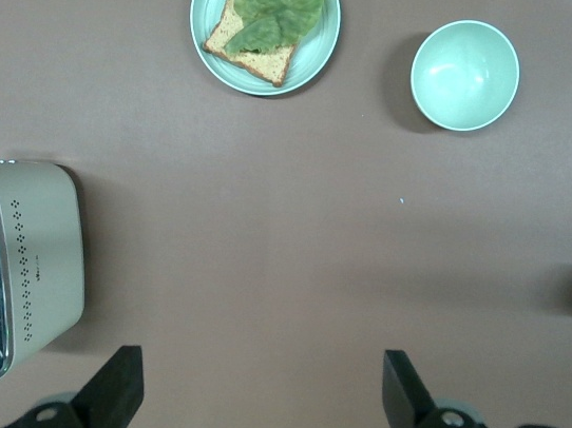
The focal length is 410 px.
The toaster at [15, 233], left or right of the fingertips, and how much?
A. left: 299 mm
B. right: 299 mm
A. left: 299 mm

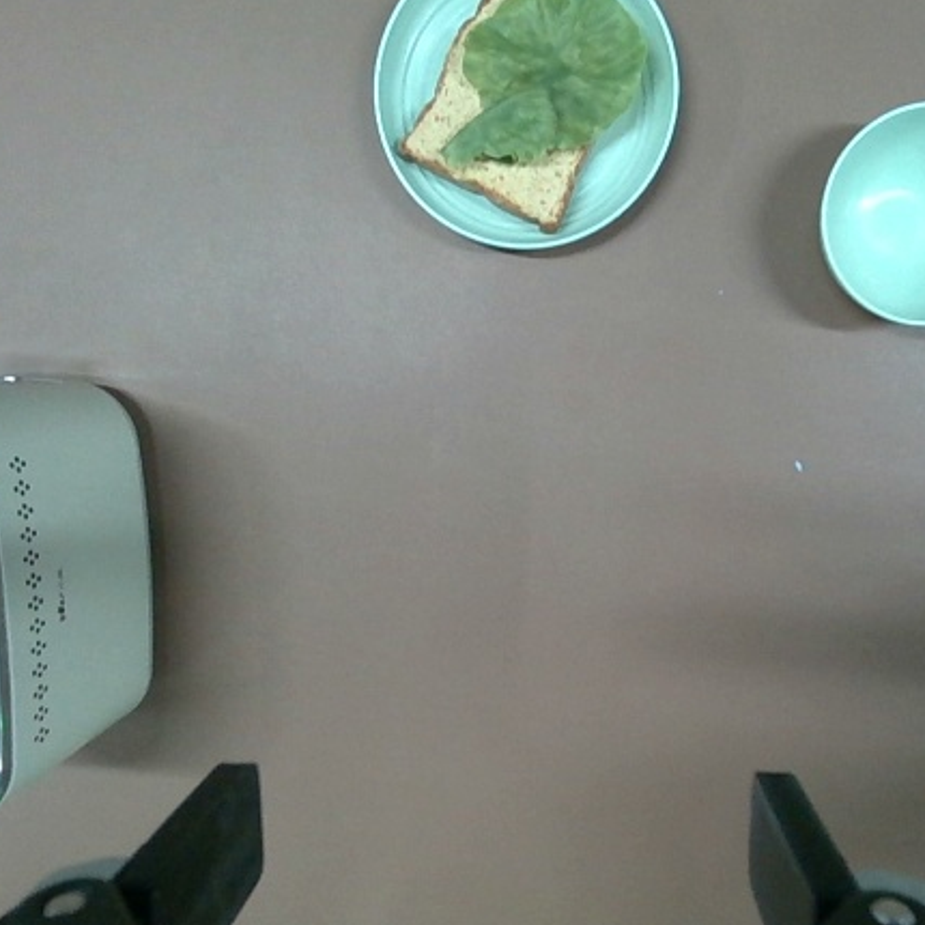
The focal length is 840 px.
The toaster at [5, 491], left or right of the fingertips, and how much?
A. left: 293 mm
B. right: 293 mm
A. left: 293 mm

